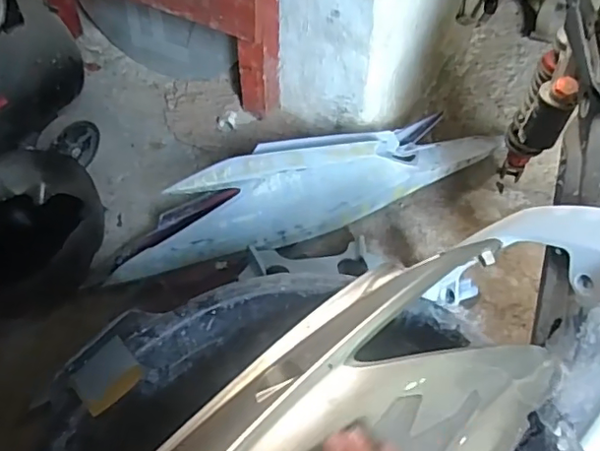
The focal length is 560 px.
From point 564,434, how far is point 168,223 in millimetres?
594

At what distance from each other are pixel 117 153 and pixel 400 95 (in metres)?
0.532

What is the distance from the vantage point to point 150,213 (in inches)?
37.09

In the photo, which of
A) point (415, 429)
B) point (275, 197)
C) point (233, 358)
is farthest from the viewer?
point (275, 197)

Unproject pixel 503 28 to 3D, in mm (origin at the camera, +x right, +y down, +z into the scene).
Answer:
(463, -450, 1245)

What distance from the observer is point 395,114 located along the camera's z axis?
1.020 m

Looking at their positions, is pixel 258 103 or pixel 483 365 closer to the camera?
pixel 483 365

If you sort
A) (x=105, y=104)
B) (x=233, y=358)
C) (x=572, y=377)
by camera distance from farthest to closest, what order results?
(x=105, y=104) → (x=572, y=377) → (x=233, y=358)

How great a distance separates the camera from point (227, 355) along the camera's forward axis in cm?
58.5

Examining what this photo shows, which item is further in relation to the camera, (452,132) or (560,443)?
(452,132)

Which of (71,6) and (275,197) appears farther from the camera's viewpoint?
(71,6)

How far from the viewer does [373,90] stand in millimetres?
926

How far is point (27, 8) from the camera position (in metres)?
0.804

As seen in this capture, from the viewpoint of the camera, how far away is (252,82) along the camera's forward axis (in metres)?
0.930

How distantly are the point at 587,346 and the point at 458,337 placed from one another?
0.249 meters

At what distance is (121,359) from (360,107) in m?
0.592

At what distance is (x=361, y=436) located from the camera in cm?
41.2

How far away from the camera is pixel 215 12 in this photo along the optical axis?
0.842 meters

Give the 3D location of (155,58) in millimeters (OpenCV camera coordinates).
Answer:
(-288, -333, 1093)

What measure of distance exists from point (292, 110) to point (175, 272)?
14.12 inches

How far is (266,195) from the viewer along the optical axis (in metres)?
0.804

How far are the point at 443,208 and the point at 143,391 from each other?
1.940 feet

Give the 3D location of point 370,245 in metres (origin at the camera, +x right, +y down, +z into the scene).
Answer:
(0.112, 0.031, 0.896)
